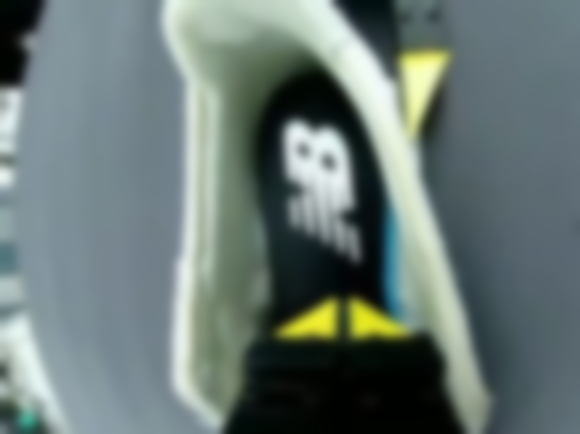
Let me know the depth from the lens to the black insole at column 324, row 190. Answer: It's 133 millimeters away.
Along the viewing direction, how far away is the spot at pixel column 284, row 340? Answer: Close to 89 millimeters.
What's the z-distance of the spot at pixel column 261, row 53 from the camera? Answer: 101 millimeters or so.
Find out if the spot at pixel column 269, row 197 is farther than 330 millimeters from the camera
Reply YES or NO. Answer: NO
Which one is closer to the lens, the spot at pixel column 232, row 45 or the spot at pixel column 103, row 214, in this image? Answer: The spot at pixel column 232, row 45 is nearer the lens.
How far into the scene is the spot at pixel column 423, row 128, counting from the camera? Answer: Around 152 millimeters.
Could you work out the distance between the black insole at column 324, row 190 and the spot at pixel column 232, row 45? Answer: approx 68 millimeters
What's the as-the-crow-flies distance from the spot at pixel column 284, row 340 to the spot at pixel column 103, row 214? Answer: About 228 millimeters.
